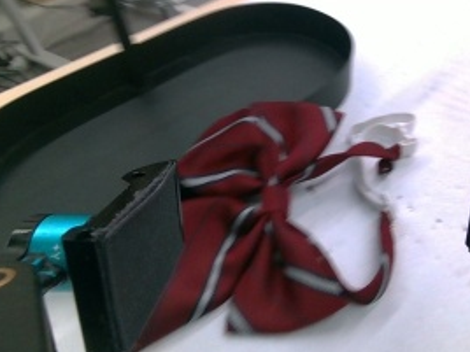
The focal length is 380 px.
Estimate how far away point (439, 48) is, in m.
0.332
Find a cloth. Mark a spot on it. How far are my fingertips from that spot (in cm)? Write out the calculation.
Where the fingertips would meet: at (320, 189), depth ≈ 11.4 cm
Cloth: at (253, 263), depth ≈ 19.2 cm
Forward = object depth - fingertip depth = 19.2 - 11.4 = 7.8 cm
Right of the fingertips ≈ -2.7 cm
Down from the fingertips ≈ 4.2 cm
Straight-line distance = √(forward² + right² + down²) = √(7.8² + (-2.7)² + 4.2²) = 9.3 cm
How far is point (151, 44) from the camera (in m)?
0.318
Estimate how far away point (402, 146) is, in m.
0.238
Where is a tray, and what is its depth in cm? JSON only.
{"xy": [118, 116], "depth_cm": 29.4}
